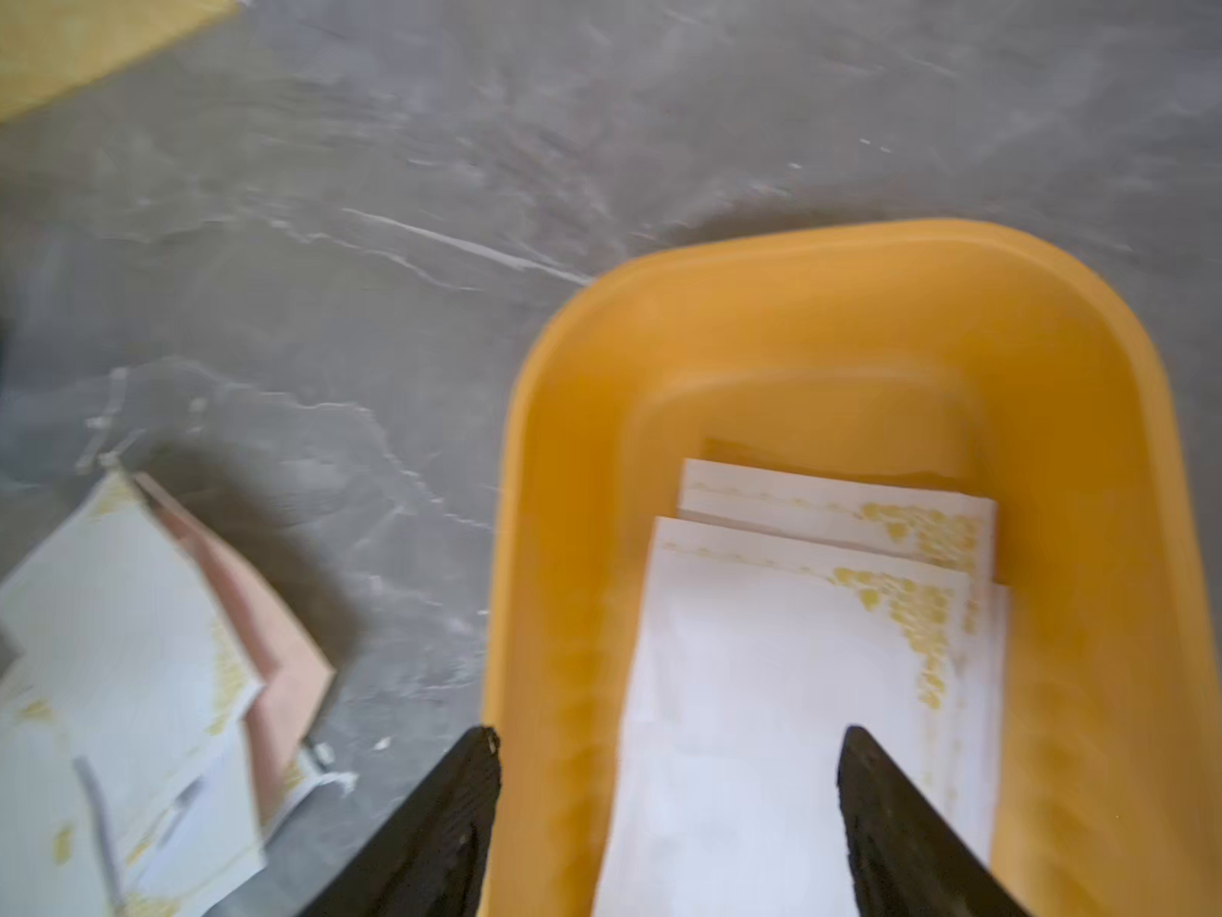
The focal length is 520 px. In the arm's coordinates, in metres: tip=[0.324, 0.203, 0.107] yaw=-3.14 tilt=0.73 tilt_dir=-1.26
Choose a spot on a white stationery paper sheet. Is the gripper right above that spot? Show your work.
White stationery paper sheet: at (793, 641)
Spot straight below the gripper: (725, 676)
Offset right in the image: about 0.023 m
Offset up in the image: about 0.012 m
Image right, in the arm's axes = (cos(yaw), sin(yaw)) = (cos(-3.14), sin(-3.14)) = (-1.000, -0.002)
Image up, in the arm's axes = (-sin(yaw), cos(yaw)) = (0.002, -1.000)
Move = offset right * image right + offset up * image up = 0.023 * (-1.000, -0.002) + 0.012 * (0.002, -1.000) = (-0.023, -0.012) m
Goal = tip + move = (0.324, 0.203) + (-0.023, -0.012) = (0.301, 0.191) m
Distance to move = sqrt((-0.023)^2 + (-0.012)^2) = 0.026 m
Lined up (within 0.02 m)? 0.026 >= 0.02, so no
